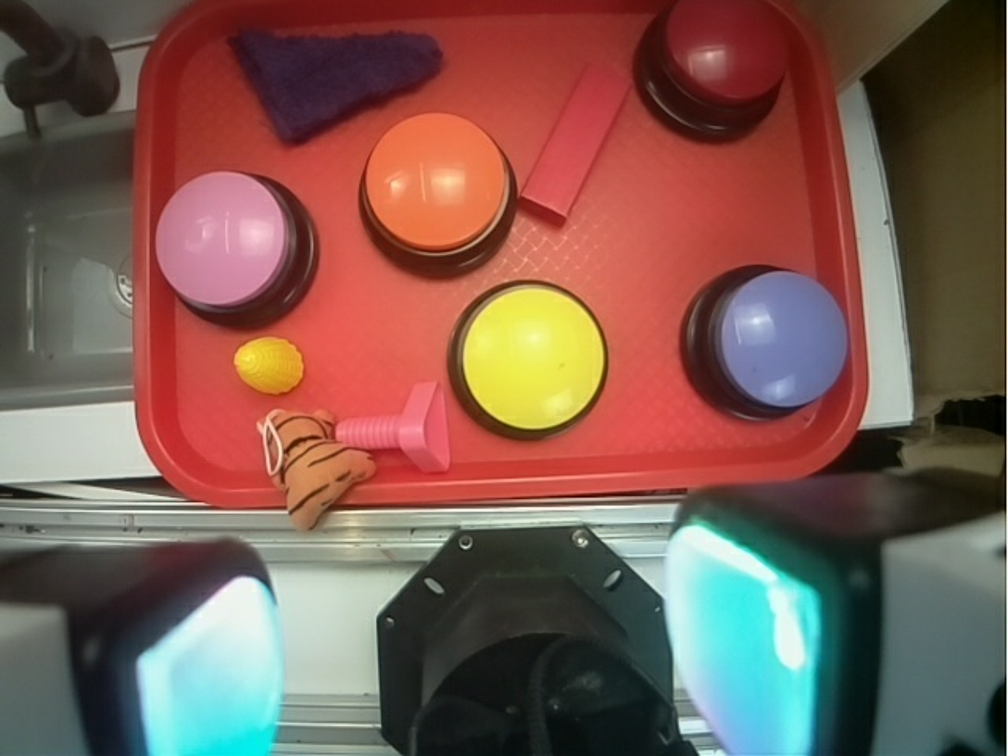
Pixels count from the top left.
The red plastic tray at (158, 284) is placed, relative to the small solid red rectangular block at (574, 142), to the left in this shot.
In the photo, the orange dome button appears, relative to the red plastic tray at (158, 284), more to the right.
For the red plastic tray at (158, 284) versus the small solid red rectangular block at (574, 142) in the camera frame, the vertical direction is down.
